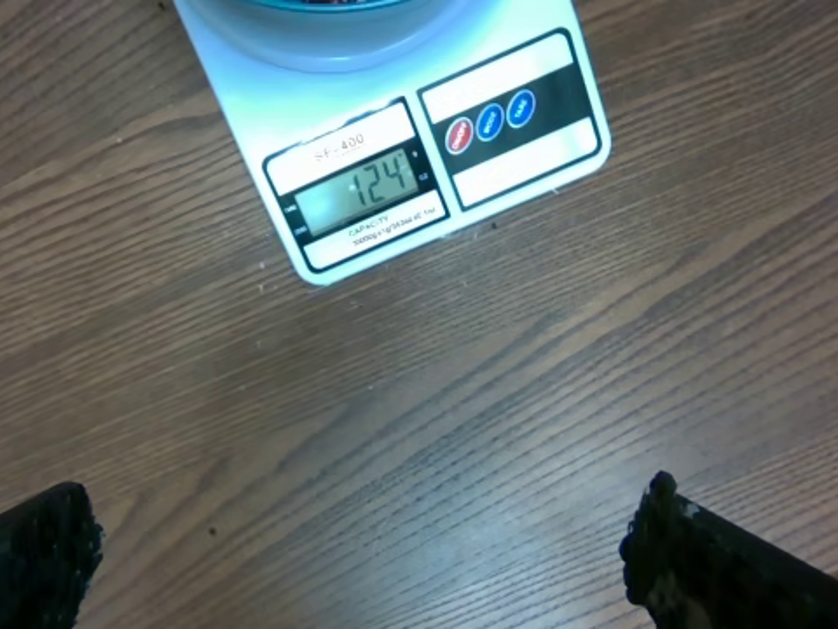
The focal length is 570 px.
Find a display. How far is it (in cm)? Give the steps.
Position in the image: (374, 184)
Edges: (303, 215), (411, 169)
Apparent size = √((411 - 303)² + (215 - 169)²) = 117 px
Actual size ≈ 5.2 cm
Depth = focal length × actual size / apparent size = 570 × 5.2 / 117 = 25.3 cm
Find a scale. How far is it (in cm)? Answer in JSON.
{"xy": [412, 107], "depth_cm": 24.4}
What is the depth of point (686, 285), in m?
0.278
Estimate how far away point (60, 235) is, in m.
0.273
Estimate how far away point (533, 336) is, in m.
0.283
